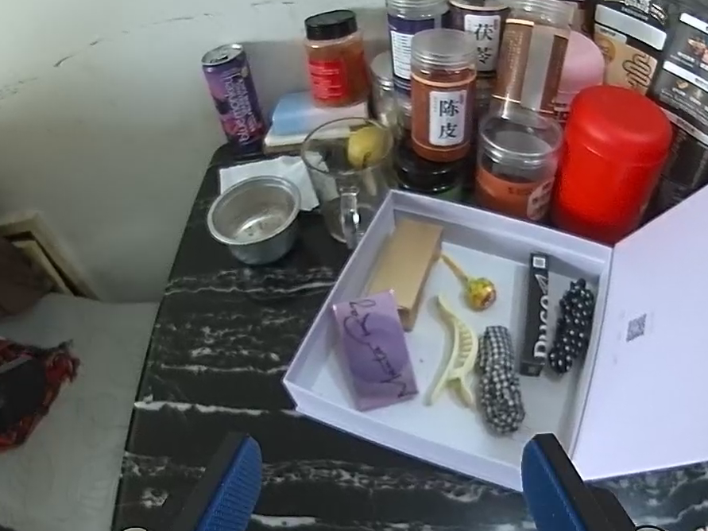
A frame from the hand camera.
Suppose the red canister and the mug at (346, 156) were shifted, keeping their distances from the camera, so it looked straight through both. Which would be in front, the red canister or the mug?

the red canister

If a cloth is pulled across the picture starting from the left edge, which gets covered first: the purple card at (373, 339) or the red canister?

the purple card

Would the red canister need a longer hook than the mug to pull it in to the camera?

no

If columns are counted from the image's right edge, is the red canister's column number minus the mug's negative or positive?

negative

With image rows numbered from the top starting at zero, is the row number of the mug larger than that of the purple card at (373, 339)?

no

